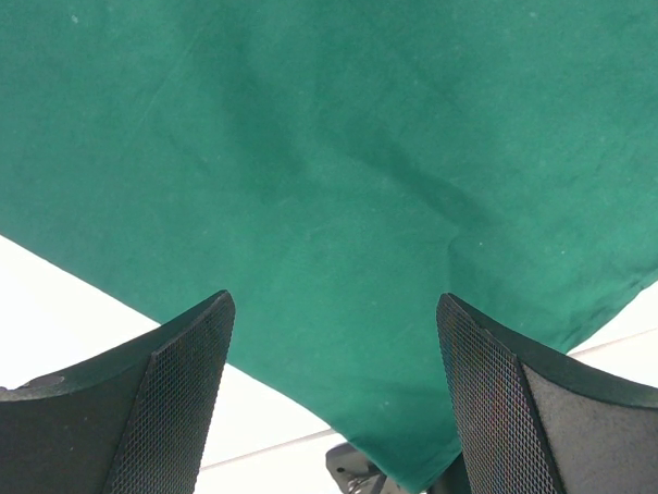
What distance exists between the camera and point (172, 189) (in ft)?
0.762

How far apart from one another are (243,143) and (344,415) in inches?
8.13

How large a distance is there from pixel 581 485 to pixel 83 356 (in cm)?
30.4

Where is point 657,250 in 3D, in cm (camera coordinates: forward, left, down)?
(24.8, -19.7, 0.2)

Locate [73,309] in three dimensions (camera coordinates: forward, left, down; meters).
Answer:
(0.268, 0.161, 0.039)

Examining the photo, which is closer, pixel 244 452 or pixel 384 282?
pixel 384 282

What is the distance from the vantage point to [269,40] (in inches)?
7.79

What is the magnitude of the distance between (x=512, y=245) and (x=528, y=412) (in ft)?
0.612

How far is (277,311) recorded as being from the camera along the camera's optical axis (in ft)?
0.887

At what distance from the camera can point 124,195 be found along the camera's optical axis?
0.233 metres

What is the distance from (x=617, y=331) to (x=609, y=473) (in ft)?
0.895

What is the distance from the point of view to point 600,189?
0.232 meters

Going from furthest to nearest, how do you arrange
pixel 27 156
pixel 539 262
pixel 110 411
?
pixel 539 262 > pixel 27 156 > pixel 110 411

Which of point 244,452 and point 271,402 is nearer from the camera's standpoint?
point 271,402

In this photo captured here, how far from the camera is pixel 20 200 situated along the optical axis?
234 mm

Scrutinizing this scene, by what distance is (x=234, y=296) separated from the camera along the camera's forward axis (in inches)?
10.42

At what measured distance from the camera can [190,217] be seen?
24.0cm

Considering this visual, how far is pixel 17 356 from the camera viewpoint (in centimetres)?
28.5

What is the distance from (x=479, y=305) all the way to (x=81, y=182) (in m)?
0.243

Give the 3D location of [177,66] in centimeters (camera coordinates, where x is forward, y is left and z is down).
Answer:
(20.3, 7.2, -8.6)

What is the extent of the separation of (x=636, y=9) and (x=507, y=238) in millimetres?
125

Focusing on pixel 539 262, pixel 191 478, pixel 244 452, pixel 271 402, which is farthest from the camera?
pixel 244 452
